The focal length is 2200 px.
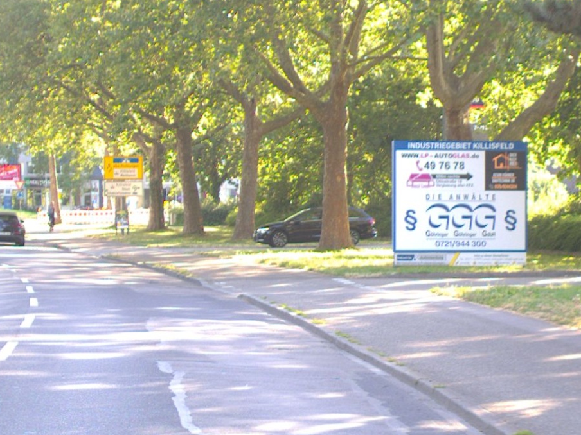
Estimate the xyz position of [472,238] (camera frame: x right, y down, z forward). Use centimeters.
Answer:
(411, 48, 4975)

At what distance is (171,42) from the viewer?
208 ft

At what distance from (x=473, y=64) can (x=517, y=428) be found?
39.2m

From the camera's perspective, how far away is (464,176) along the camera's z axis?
4972 cm

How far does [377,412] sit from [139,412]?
187cm

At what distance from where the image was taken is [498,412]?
16564mm

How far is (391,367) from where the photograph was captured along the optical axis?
22931 mm

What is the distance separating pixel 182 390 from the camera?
60.6 feet

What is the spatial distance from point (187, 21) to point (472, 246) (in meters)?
17.2

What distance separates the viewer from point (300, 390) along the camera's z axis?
61.7 feet

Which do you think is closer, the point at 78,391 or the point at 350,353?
the point at 78,391

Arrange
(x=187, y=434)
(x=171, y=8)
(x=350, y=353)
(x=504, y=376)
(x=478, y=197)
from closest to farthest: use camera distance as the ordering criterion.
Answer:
(x=187, y=434), (x=504, y=376), (x=350, y=353), (x=478, y=197), (x=171, y=8)

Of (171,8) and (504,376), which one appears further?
(171,8)

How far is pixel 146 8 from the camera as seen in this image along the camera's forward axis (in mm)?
72034

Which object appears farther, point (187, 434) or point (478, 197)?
point (478, 197)

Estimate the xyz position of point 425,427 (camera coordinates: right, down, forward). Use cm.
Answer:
(97, 151, 1588)

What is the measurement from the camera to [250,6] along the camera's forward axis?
53.0m

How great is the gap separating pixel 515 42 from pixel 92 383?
29815 millimetres

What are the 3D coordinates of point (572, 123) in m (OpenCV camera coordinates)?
(8.45, -2.80, 66.00)

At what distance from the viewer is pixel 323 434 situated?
15.1 metres

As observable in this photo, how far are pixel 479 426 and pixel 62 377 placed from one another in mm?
4632

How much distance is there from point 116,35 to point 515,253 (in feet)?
74.5

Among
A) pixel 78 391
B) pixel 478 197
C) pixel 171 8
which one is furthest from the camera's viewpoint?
pixel 171 8
